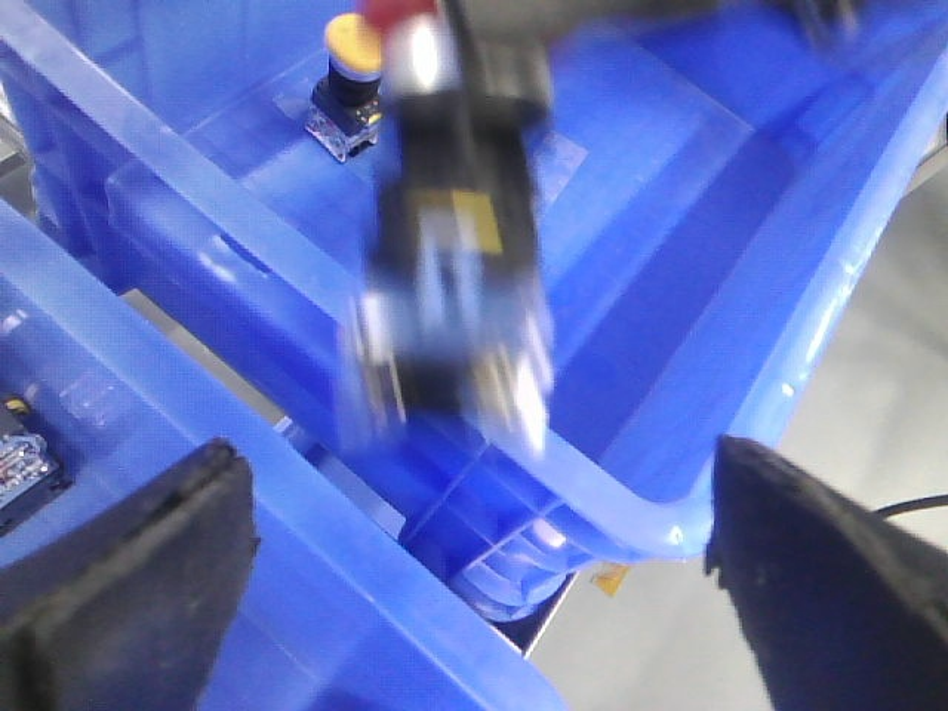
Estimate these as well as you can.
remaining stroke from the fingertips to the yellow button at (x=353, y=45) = 0.334m
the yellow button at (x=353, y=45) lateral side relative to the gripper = Left
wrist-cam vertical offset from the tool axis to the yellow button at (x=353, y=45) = 0.075m up
